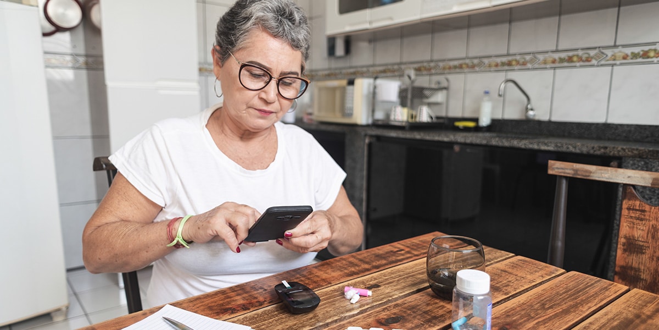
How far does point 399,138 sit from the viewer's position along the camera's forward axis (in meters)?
2.38

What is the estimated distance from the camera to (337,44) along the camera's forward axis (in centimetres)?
340

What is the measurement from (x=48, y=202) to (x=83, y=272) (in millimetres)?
908

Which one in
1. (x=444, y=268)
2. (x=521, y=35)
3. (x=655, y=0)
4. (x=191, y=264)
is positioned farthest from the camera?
(x=521, y=35)

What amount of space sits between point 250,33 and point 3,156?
1600 mm

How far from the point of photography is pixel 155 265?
116 centimetres

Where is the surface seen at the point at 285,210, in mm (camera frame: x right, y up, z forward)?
(-85, -87, 792)

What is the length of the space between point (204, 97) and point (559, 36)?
2.55 m

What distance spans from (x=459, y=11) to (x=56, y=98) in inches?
99.5

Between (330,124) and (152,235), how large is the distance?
2.10m

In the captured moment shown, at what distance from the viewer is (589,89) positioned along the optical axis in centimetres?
207

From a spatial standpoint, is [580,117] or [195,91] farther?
[195,91]

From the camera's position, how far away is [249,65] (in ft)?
3.43

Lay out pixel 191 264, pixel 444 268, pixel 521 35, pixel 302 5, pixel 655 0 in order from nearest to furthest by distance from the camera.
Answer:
pixel 444 268, pixel 191 264, pixel 655 0, pixel 521 35, pixel 302 5

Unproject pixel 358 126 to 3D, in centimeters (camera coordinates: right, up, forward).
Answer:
(19, 25, 265)

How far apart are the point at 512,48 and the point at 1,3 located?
101 inches

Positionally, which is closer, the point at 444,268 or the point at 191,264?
the point at 444,268

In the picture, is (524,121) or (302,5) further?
(302,5)

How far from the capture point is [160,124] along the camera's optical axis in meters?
1.11

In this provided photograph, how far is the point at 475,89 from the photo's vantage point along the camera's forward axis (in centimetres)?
254

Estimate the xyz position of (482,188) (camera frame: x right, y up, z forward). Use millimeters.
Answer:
(736, -112, 1988)

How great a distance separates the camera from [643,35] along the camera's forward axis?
1.90 m

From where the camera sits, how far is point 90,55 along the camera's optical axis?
108 inches
